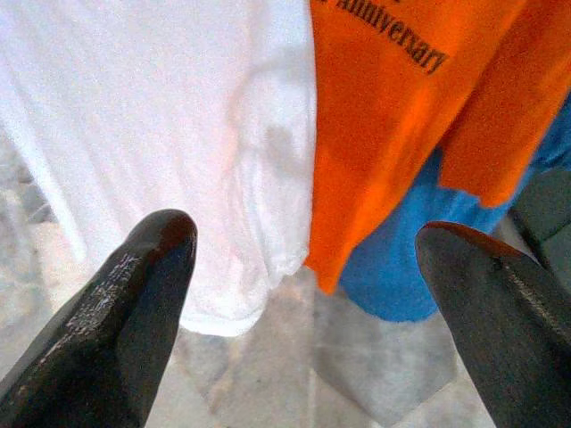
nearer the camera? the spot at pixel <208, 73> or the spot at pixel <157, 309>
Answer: the spot at pixel <157, 309>
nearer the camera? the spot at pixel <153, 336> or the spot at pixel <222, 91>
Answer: the spot at pixel <153, 336>
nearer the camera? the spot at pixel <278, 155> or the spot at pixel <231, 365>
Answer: the spot at pixel <278, 155>
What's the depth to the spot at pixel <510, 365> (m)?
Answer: 0.067m
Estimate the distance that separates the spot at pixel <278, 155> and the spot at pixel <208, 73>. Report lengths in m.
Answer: 0.079m
